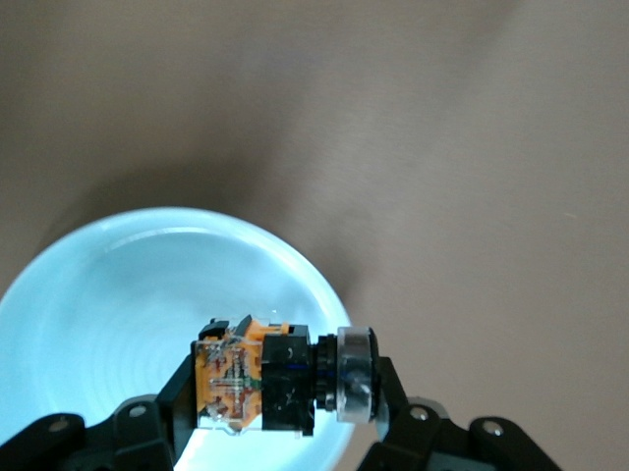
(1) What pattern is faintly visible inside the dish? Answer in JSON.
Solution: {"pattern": "concentric rings"}
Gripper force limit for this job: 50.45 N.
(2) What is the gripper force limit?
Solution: 50.45 N
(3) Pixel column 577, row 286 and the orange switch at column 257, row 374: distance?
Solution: 206mm
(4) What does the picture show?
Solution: A gripper's black fingers hold a part with a clear and orange body, a black middle and a silver-rimmed end above a round, light blue dish on a plain brownish-grey surface.
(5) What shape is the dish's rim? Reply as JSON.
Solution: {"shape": "round"}
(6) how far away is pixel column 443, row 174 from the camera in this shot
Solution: 209mm
